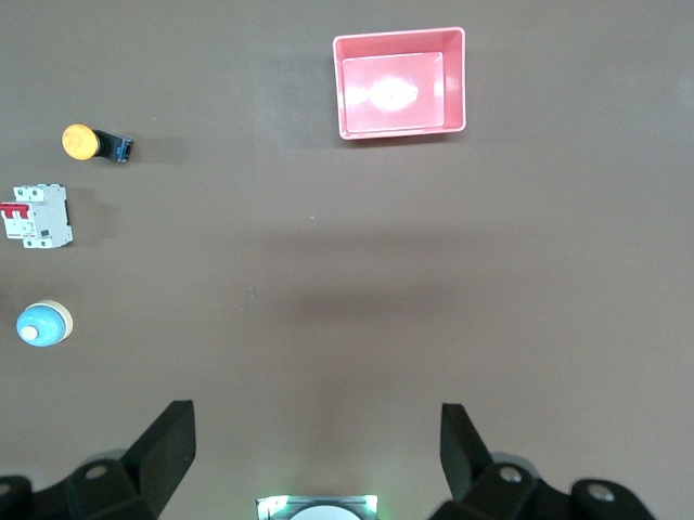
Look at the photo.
### Estimate the distance from the camera to the pink box at (399, 81).
About 52.6 centimetres.

### Are the camera and the surface at (221, 391) more than 200 centimetres apart? (Y/N)
N.

### How far is the surface at (499, 301) from me, looking through this camera?
About 60.3 centimetres.

### The surface at (632, 270): more than 130 centimetres from the lens or not? (Y/N)
N.

### How far is it from the pink box at (399, 81) over to the surface at (383, 85)?
About 2.1 centimetres.

### Compare the surface at (448, 447) with the surface at (383, 85): which one is closer to the camera?
The surface at (448, 447).

